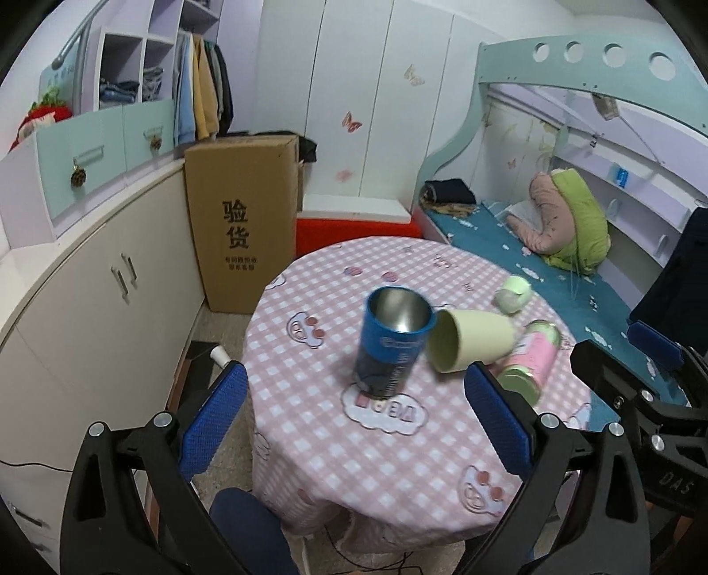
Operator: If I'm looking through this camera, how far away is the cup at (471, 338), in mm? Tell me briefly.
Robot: The z-distance from the camera to the cup at (471, 338) is 285 mm.
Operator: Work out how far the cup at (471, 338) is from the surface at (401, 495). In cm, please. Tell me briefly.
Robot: From the cup at (471, 338) to the surface at (401, 495) it is 18.5 cm.
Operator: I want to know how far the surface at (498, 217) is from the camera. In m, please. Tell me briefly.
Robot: The surface at (498, 217) sits 1.705 m from the camera.
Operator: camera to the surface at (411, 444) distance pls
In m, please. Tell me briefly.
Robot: The surface at (411, 444) is at a depth of 0.246 m.
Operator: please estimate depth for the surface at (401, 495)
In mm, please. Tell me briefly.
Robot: The camera sees the surface at (401, 495) at a depth of 199 mm.
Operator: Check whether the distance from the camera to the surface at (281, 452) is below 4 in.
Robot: No.
